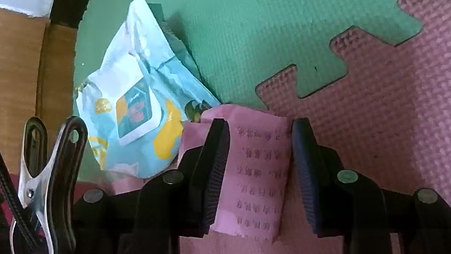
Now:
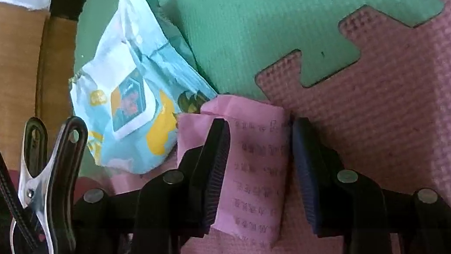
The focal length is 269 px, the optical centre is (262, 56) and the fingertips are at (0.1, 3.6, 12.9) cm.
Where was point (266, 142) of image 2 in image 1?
[266, 147]
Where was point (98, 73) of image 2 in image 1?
[104, 82]
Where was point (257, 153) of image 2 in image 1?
[260, 157]
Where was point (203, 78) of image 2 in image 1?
[207, 89]
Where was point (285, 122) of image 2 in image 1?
[286, 130]
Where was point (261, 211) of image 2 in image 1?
[265, 210]
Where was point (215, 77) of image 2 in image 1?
[218, 88]
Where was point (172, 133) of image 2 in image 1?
[178, 139]
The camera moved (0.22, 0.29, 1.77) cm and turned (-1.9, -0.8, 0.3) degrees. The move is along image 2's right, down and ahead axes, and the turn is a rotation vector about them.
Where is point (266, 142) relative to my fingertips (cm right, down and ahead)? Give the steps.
Match in image 1: (266, 147)
Lens distortion: small
With the camera's turn undone = (266, 147) rotated by (1.9, 0.8, -0.3) degrees = (270, 137)
Parallax in y = 137 - 142 = -5 px, too small to triangulate
Depth ≈ 12.3 cm
Right of the camera ≈ 0.2 cm
Down from the camera ≈ 4.1 cm
Offset = (right, down, depth) - fingertips = (0.2, 4.1, 12.3) - (0.1, 3.6, 12.9) = (0.1, 0.5, -0.6) cm
Is that point where the fingertips would close? yes
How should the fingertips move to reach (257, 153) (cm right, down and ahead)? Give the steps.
Match in image 1: (260, 157)
Lens distortion: small
With the camera's turn undone = (260, 157) rotated by (1.9, 0.8, -0.3) degrees = (264, 147)
Parallax in x = 264 - 257 = 7 px, too small to triangulate
Depth ≈ 12.3 cm
Right of the camera ≈ -0.2 cm
Down from the camera ≈ 4.7 cm
Offset = (right, down, depth) - fingertips = (-0.2, 4.7, 12.3) - (0.1, 3.6, 12.9) = (-0.3, 1.1, -0.6) cm
Is that point where the fingertips would close? yes
